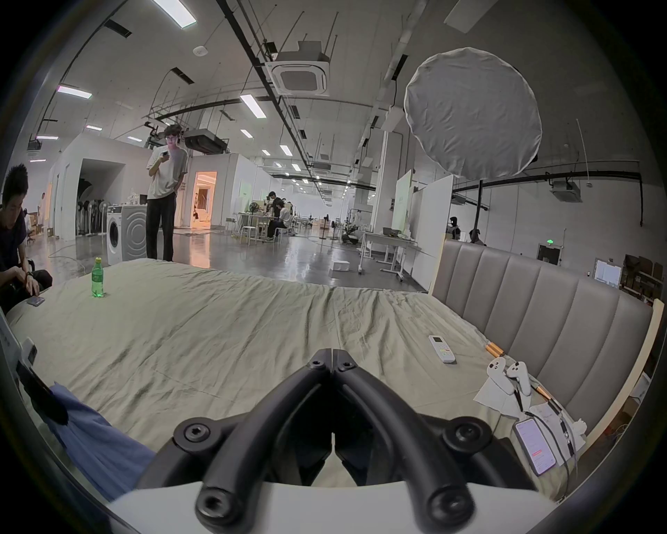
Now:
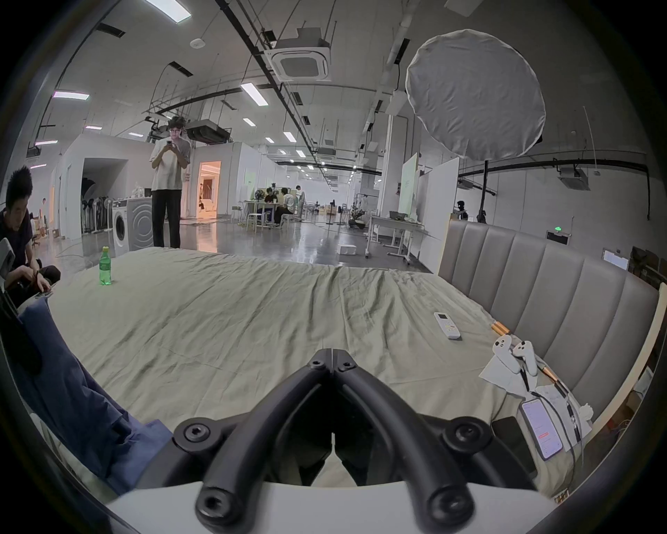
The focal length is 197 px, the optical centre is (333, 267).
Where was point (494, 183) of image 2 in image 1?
[487, 198]
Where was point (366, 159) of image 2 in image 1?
[361, 174]
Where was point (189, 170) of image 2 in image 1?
[185, 179]
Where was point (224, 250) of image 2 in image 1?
[217, 263]
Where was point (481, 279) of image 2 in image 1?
[475, 300]
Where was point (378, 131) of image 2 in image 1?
[373, 147]
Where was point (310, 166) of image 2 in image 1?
[304, 180]
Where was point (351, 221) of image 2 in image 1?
[344, 236]
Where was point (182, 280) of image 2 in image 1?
[175, 297]
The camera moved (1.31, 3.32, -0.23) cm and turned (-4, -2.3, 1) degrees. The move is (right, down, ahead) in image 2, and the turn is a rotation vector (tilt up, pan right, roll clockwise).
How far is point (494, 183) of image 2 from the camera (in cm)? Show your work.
In image 1: (487, 198)
Lens distortion: too large to triangulate
Depth ≈ 625.3 cm
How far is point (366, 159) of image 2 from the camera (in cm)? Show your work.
In image 1: (361, 174)
Lens distortion: too large to triangulate
Depth ≈ 671.7 cm
